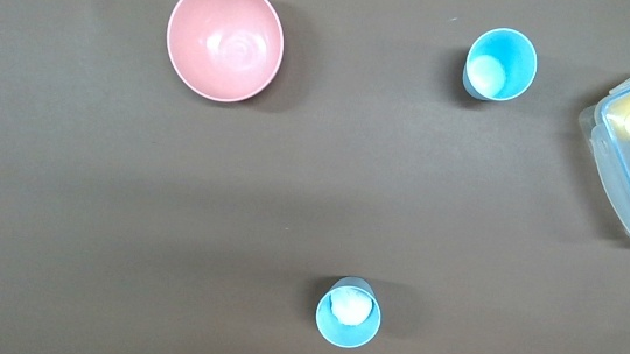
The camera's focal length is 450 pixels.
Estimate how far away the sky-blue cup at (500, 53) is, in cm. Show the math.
Actual span ≈ 8.5 cm
Edge pixels: (500, 28), (500, 100)
Span in pixels = 100 - 28 = 72 px
Depth = focal length × actual span / span in pixels = 450 × 8.5 / 72 = 53.1 cm
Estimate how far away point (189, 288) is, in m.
0.61
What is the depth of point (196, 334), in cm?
62.2
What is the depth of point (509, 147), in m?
0.57
